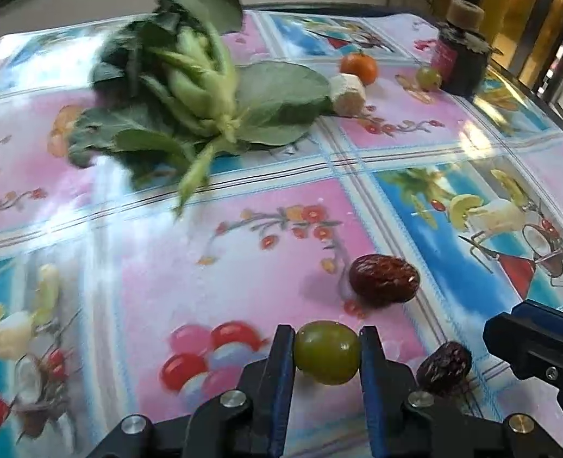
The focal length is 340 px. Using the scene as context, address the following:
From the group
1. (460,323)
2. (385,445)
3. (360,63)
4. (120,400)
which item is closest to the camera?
(385,445)

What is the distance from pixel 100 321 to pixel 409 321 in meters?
0.137

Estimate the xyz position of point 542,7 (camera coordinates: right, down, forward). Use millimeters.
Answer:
(833, -784, 683)

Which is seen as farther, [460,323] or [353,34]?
[353,34]

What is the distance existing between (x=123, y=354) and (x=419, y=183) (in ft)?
0.586

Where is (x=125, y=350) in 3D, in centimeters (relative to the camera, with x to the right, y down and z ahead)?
(-6.7, 4.9, 12.3)

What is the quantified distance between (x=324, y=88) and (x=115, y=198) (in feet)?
0.534

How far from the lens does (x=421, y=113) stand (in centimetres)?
23.3

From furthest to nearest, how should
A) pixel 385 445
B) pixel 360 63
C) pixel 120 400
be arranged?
pixel 360 63
pixel 120 400
pixel 385 445

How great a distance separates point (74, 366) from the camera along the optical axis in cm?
11.7

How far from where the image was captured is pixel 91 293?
13.8 centimetres

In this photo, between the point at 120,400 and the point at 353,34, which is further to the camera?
the point at 353,34

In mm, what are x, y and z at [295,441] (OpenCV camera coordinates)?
(3, 77, 104)

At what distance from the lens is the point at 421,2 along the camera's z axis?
97.5 centimetres

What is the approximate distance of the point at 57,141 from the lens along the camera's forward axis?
0.635 ft

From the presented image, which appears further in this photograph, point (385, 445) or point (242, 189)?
point (242, 189)

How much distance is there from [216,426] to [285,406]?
0.023 metres

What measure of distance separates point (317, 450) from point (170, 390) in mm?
60

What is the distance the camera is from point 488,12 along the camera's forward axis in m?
0.787

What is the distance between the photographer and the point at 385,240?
15.9cm

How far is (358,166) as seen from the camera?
19.1cm

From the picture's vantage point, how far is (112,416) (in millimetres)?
106

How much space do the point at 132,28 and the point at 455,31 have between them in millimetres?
277
